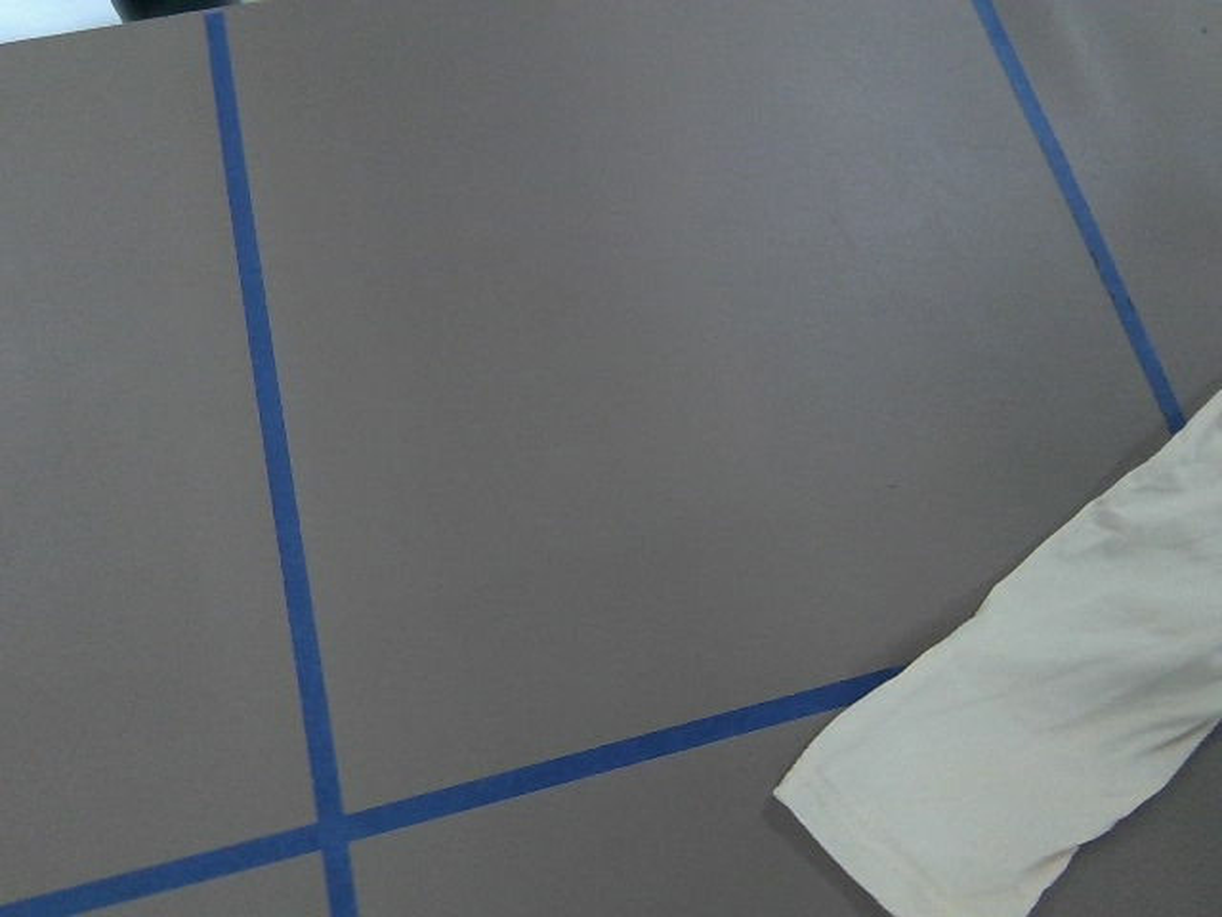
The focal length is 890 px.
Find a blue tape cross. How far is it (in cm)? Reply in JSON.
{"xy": [329, 801], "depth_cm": 34.1}
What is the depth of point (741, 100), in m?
0.451
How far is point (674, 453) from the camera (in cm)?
39.2
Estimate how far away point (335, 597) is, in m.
0.365
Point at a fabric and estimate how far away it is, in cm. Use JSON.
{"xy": [957, 788], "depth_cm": 35.2}
